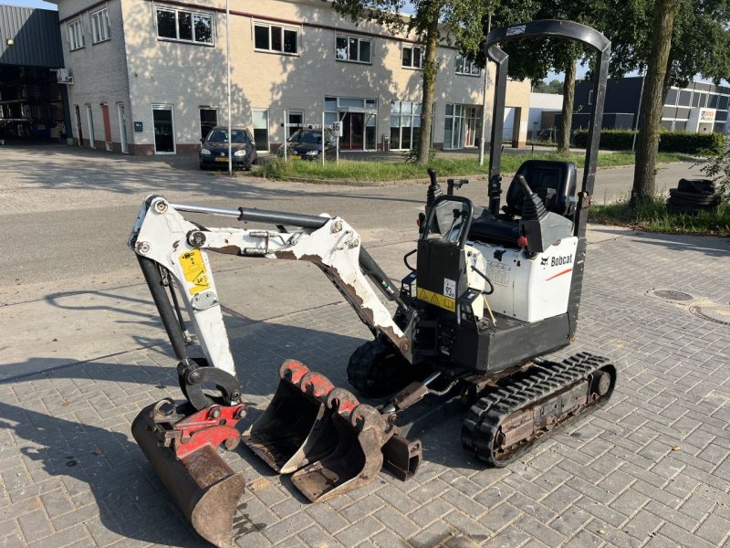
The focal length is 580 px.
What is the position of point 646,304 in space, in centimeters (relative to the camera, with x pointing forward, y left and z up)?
(783, -380, -41)

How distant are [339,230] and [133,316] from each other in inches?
166

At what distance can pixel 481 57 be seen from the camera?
93.0 feet

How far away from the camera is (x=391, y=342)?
14.1 ft

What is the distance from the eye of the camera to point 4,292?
7805mm

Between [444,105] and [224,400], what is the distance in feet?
118

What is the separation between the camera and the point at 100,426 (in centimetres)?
457

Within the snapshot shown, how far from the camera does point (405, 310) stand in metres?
4.47

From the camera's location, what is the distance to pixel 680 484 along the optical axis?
3.96 meters

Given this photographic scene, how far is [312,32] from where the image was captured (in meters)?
30.6

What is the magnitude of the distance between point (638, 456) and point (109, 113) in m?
29.8

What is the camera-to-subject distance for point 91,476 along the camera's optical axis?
3.94 metres

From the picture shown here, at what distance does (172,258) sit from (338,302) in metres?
4.44

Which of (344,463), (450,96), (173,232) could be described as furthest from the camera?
(450,96)

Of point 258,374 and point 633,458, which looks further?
point 258,374

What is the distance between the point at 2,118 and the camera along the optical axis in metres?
44.1

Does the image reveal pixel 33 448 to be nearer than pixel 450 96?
Yes

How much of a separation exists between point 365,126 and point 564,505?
105 ft

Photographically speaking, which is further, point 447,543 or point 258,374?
point 258,374

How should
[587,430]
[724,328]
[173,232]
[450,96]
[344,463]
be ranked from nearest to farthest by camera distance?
[173,232] < [344,463] < [587,430] < [724,328] < [450,96]

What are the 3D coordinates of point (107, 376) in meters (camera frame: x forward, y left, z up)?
(5.42, 2.41, -0.96)

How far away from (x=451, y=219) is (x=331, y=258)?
126cm

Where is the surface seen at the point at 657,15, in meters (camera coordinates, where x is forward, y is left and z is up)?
(13.30, -6.71, 5.94)
